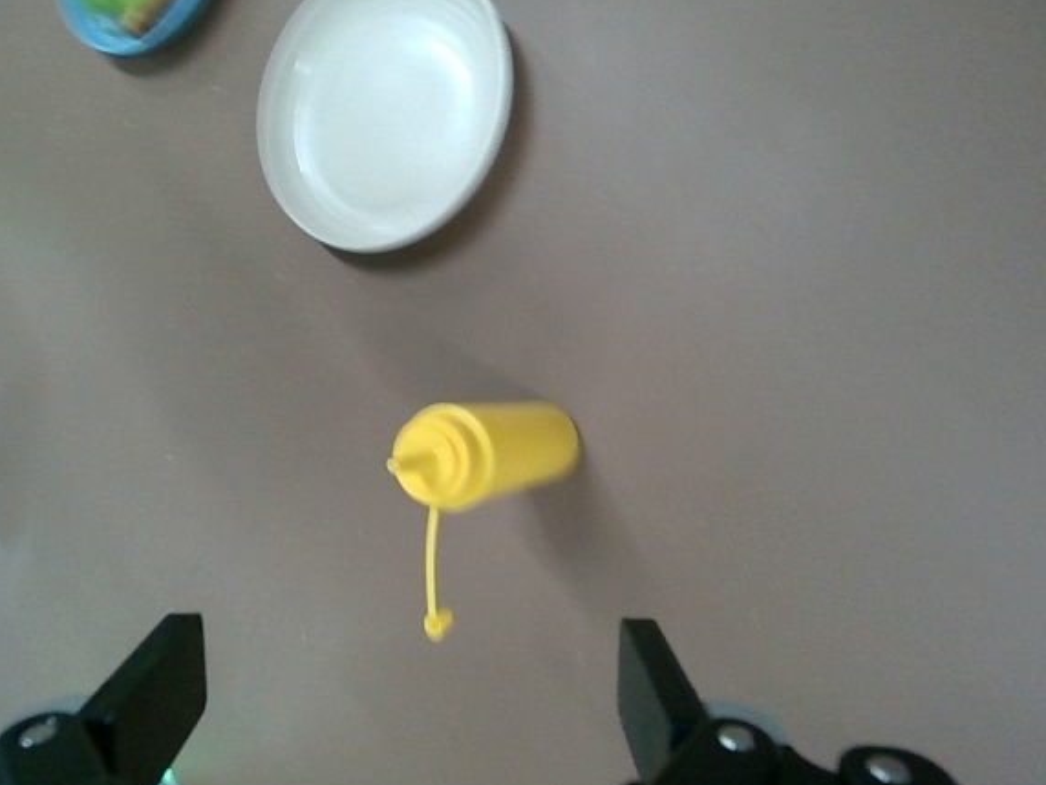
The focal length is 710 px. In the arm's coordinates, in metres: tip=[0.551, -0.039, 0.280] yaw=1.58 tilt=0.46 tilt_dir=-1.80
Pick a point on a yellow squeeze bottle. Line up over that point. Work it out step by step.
Yellow squeeze bottle: pixel (458, 454)
Going straight down, the gripper lands at: (647, 473)
Gap right in the picture: about -0.054 m
Gap up in the picture: about 0.024 m
Picture right, in the arm's axes = (cos(yaw), sin(yaw)) = (cos(1.58), sin(1.58)) = (-0.009, 1.000)
Picture up, in the arm's axes = (-sin(yaw), cos(yaw)) = (-1.000, -0.009)
Move = gap right * picture right + gap up * picture up = -0.054 * (-0.009, 1.000) + 0.024 * (-1.000, -0.009) = (-0.024, -0.054) m
Target = tip + move = (0.551, -0.039) + (-0.024, -0.054) = (0.527, -0.093) m
Length of the move = sqrt((-0.024)^2 + (-0.054)^2) = 0.059 m
Lined up before the move (within 0.02 m)? 0.059 >= 0.02, so no
